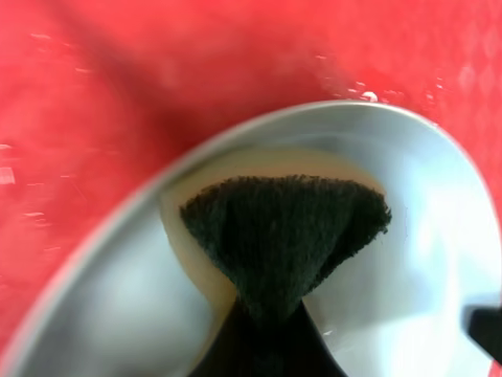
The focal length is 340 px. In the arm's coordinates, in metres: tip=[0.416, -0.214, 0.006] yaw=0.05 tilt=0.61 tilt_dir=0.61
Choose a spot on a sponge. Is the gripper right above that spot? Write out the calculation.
Sponge: at (286, 236)
Going straight down, the gripper lands at: (244, 289)
Error right in the image: about -0.002 m
Error up in the image: about 0.025 m
Image right, in the arm's axes = (cos(yaw), sin(yaw)) = (cos(0.05), sin(0.05)) = (0.999, 0.050)
Image up, in the arm's axes = (-sin(yaw), cos(yaw)) = (-0.050, 0.999)
Move = error right * image right + error up * image up = -0.002 * (0.999, 0.050) + 0.025 * (-0.050, 0.999) = (-0.003, 0.025) m
Target = tip + move = (0.416, -0.214) + (-0.003, 0.025) = (0.413, -0.189) m
Length of the move = sqrt((-0.003)^2 + 0.025^2) = 0.025 m
Lined up (within 0.02 m)? 0.025 >= 0.02, so no
